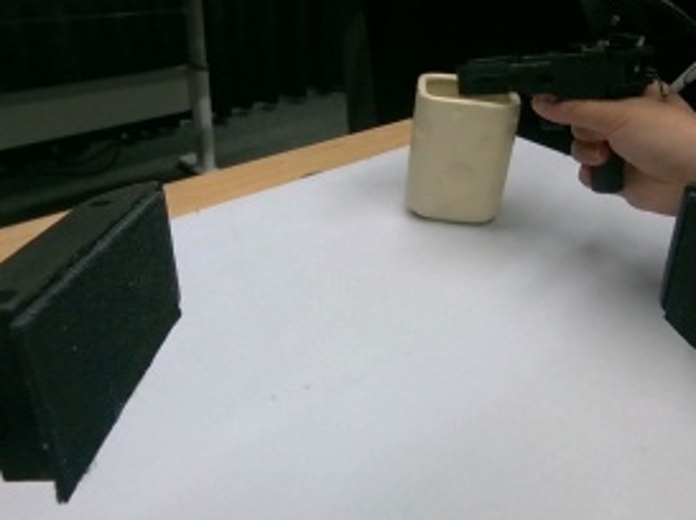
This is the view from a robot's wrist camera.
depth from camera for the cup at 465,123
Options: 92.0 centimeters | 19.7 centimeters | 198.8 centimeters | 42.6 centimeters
42.6 centimeters
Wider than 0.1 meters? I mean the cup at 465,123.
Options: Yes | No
No
